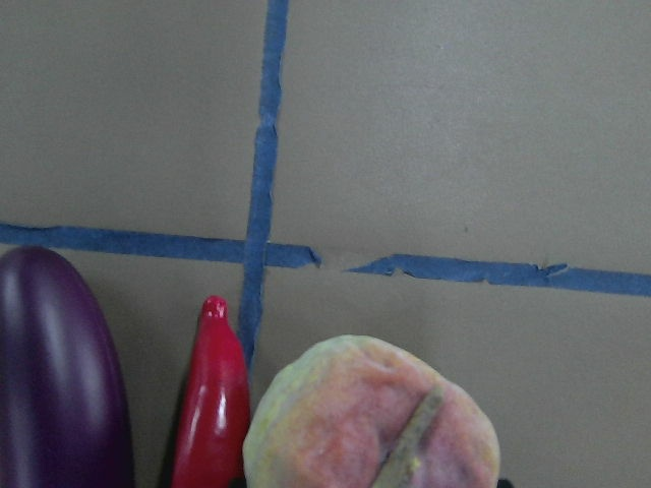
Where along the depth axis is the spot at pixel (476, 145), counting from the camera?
~218 millimetres

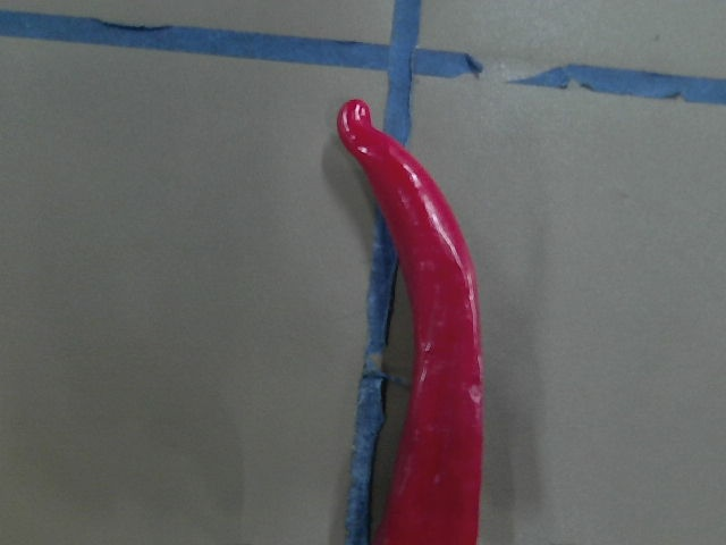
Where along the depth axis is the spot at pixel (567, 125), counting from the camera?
~185 millimetres

